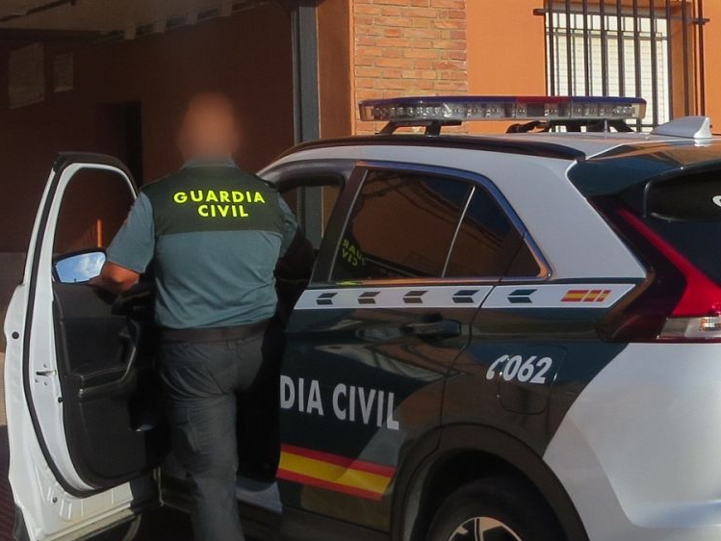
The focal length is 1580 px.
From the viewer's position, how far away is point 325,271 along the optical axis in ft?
18.4

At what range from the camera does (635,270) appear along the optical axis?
4.37 meters

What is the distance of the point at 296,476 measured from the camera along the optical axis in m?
5.56

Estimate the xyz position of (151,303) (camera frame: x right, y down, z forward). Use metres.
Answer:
(-0.83, 0.13, 6.24)

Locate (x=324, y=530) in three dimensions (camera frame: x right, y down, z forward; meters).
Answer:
(-0.12, 0.90, 5.43)

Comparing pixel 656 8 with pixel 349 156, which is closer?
pixel 349 156

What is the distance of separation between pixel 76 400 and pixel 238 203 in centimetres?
99

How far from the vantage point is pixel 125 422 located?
6161mm

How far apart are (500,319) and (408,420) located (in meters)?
0.48

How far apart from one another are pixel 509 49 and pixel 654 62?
1.41 meters

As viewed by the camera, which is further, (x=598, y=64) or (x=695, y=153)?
(x=598, y=64)

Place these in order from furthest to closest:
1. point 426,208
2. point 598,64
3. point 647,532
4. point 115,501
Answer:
point 598,64 > point 115,501 > point 426,208 > point 647,532

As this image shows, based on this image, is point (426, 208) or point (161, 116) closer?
point (426, 208)

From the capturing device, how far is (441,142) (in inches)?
212

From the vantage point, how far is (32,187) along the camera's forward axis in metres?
15.3

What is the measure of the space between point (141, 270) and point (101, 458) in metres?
0.82

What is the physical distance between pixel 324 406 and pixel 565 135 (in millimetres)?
1239

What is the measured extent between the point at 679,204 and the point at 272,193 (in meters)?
1.82

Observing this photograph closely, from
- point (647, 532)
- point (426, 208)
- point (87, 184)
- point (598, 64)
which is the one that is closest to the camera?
point (647, 532)

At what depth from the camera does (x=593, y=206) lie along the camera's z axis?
4616mm

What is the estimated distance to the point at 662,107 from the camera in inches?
475

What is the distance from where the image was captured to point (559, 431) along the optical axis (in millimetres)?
4356

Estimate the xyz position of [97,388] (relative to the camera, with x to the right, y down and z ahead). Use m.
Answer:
(-1.01, 0.45, 6.05)
